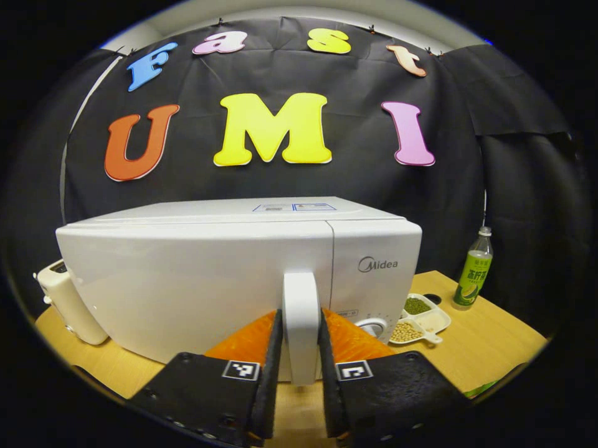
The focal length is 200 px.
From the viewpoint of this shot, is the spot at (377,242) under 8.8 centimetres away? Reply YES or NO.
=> NO.
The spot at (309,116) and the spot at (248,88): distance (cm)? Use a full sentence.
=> The distance of the spot at (309,116) from the spot at (248,88) is about 24.1 centimetres.
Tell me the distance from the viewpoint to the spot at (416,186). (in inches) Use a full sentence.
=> In camera coordinates, the spot at (416,186) has a depth of 22.9 inches.
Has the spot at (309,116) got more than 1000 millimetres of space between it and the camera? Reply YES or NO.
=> NO.
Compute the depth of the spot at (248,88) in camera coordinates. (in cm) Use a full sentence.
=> In this image, the depth of the spot at (248,88) is roughly 49.3 centimetres.
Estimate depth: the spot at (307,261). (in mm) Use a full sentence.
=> The distance between the lens and the spot at (307,261) is 131 millimetres.
